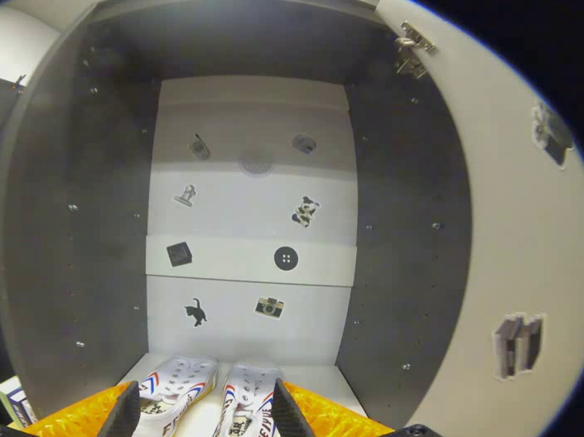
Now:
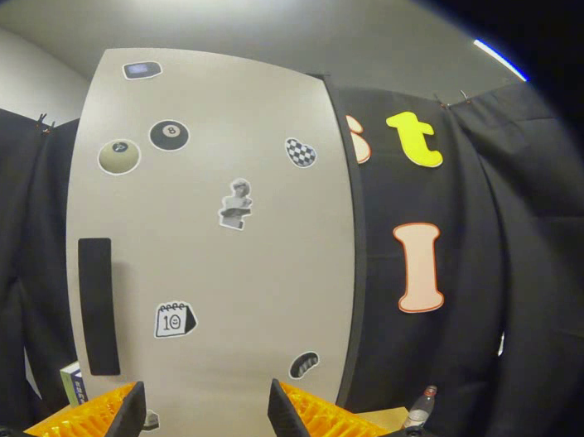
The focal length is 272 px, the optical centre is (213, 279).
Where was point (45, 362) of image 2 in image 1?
out of view
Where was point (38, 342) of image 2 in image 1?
out of view
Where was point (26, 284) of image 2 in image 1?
out of view
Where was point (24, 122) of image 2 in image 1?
out of view
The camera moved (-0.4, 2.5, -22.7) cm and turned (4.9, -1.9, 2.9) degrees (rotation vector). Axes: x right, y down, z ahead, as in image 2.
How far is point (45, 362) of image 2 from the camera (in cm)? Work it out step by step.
In image 1: out of view, so can't triangulate
Depth: about 87.2 cm
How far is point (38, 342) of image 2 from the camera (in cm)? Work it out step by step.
In image 1: out of view, so can't triangulate
Depth: about 86.6 cm
